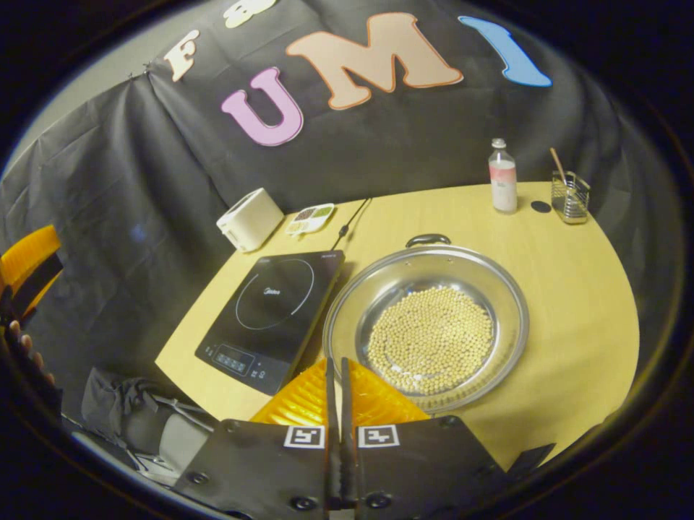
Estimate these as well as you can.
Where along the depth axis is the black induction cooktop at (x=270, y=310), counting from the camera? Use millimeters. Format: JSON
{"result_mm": 401}

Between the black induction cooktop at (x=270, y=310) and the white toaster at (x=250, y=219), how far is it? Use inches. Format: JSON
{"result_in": 16.9}

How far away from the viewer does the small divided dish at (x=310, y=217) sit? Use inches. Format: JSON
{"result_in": 30.0}

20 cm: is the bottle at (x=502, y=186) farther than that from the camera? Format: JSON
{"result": true}

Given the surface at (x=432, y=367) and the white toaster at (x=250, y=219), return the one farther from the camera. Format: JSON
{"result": "white toaster at (x=250, y=219)"}

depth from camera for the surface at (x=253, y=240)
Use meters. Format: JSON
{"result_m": 0.710}

